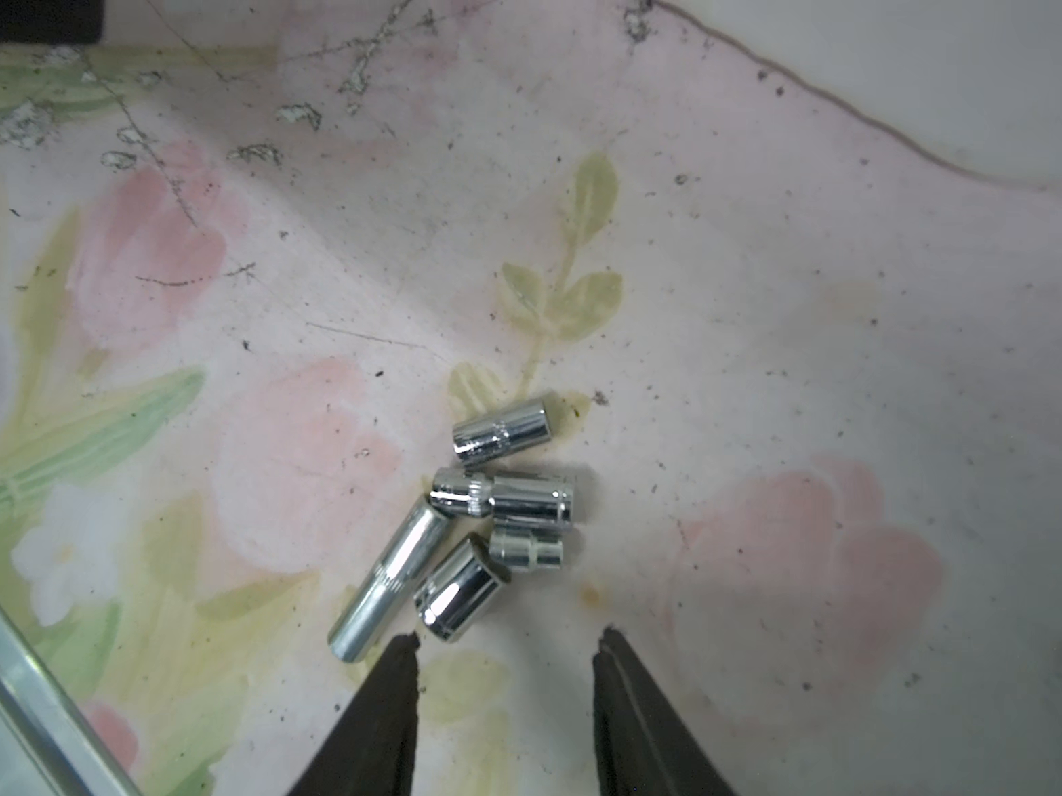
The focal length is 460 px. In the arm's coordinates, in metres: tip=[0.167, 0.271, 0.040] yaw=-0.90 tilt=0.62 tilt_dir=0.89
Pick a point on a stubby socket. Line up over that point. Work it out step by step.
Stubby socket: pixel (460, 597)
Where the gripper would land: (520, 614)
Error right in the image ≈ -0.012 m
Error up in the image ≈ 0.007 m
Image right, in the arm's axes = (cos(yaw), sin(yaw)) = (cos(-0.90), sin(-0.90)) = (0.622, -0.783)
Image up, in the arm's axes = (-sin(yaw), cos(yaw)) = (0.783, 0.622)
Move = error right × image right + error up × image up = -0.012 × (0.622, -0.783) + 0.007 × (0.783, 0.622) = (-0.002, 0.014) m
Goal = tip + move = (0.167, 0.271) + (-0.002, 0.014) = (0.165, 0.285) m
Distance to move = √((-0.002)² + 0.014²) = 0.014 m
Already lined up (within 0.02 m)? 0.014 < 0.02, so yes
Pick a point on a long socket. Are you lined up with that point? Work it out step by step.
Long socket: pixel (386, 583)
Where the gripper would land: (520, 614)
Error right in the image ≈ -0.034 m
Error up in the image ≈ 0.009 m
Image right, in the arm's axes = (cos(yaw), sin(yaw)) = (cos(-0.90), sin(-0.90)) = (0.622, -0.783)
Image up, in the arm's axes = (-sin(yaw), cos(yaw)) = (0.783, 0.622)
Move = error right × image right + error up × image up = -0.034 × (0.622, -0.783) + 0.009 × (0.783, 0.622) = (-0.014, 0.032) m
Goal = tip + move = (0.167, 0.271) + (-0.014, 0.032) = (0.153, 0.303) m
Distance to move = √((-0.014)² + 0.032²) = 0.035 m
Lined up (within 0.02 m)? 0.035 ≥ 0.02, so no
